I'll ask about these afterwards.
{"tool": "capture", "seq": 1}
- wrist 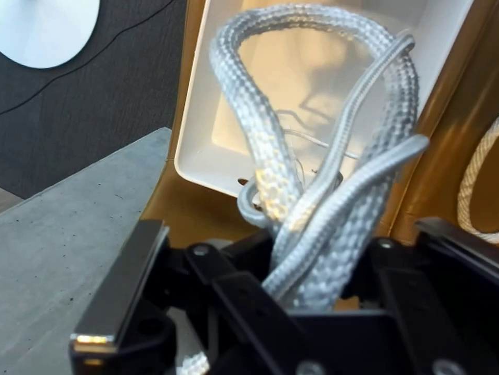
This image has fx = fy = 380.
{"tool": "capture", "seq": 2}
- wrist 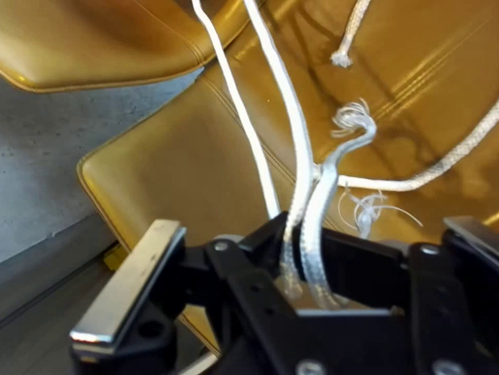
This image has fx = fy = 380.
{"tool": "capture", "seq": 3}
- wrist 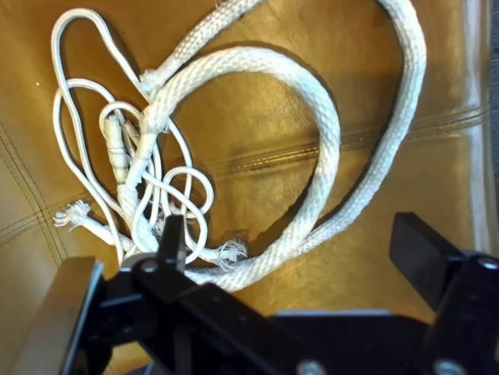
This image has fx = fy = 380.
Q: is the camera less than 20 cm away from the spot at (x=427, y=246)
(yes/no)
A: yes
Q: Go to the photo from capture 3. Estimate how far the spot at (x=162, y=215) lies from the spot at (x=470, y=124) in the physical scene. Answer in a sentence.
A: It comes to 27.3 cm.
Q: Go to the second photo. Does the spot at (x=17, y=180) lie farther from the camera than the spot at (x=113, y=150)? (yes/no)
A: yes
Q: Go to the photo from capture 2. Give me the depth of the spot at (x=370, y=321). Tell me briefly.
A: Roughly 9.6 cm.
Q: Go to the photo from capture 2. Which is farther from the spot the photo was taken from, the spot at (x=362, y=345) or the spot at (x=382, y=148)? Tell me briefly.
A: the spot at (x=382, y=148)
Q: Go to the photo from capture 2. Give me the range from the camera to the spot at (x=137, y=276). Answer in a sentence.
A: That's 10.6 cm.
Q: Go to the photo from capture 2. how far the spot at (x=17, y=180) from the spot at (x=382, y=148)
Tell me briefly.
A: ~53.2 cm
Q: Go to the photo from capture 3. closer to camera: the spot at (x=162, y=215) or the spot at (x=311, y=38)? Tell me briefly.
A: Going with the spot at (x=311, y=38).
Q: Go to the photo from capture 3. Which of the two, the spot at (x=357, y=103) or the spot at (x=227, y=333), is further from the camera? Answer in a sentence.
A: The spot at (x=357, y=103) is farther.
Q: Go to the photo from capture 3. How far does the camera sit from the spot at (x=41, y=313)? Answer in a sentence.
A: The camera is 9.0 cm from the spot at (x=41, y=313).
